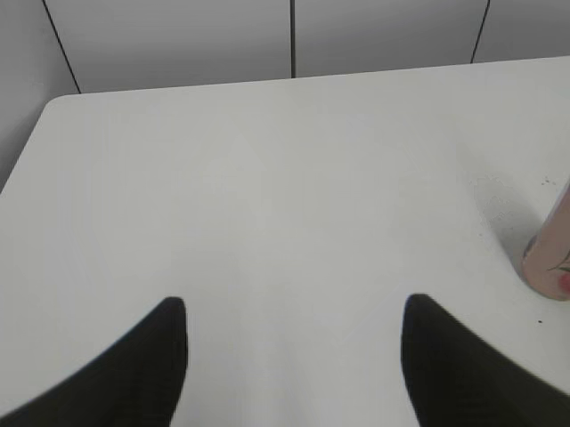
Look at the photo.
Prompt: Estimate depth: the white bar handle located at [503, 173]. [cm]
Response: This photo doesn't show any white bar handle.

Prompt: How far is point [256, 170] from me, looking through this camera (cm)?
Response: 57.2 cm

